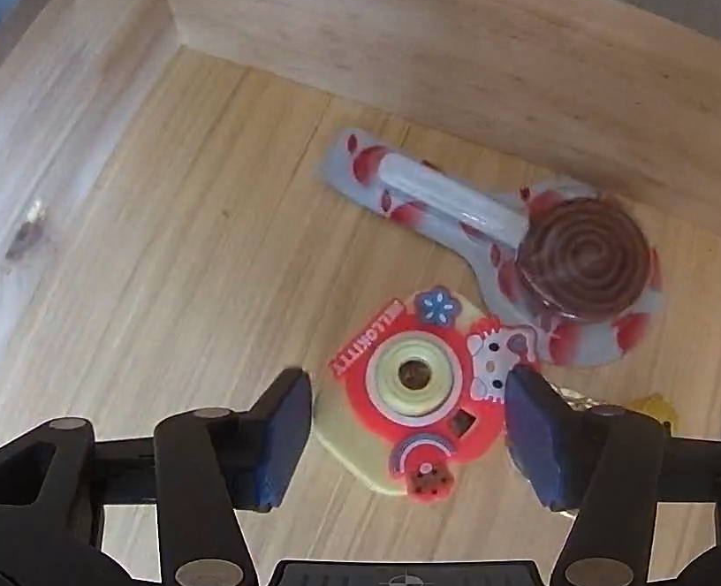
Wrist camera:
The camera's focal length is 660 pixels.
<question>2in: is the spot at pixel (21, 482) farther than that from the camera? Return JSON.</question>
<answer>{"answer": true}</answer>
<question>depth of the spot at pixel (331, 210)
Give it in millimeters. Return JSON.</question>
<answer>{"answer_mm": 187}</answer>
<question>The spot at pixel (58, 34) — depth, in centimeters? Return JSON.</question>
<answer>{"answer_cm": 15.6}</answer>
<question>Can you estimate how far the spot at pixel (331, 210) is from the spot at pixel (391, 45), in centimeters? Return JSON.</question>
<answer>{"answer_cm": 4.9}</answer>
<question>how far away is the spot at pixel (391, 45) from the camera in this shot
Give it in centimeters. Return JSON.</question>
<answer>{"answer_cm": 17.6}</answer>
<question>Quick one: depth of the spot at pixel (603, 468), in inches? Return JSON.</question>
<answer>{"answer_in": 3.4}</answer>
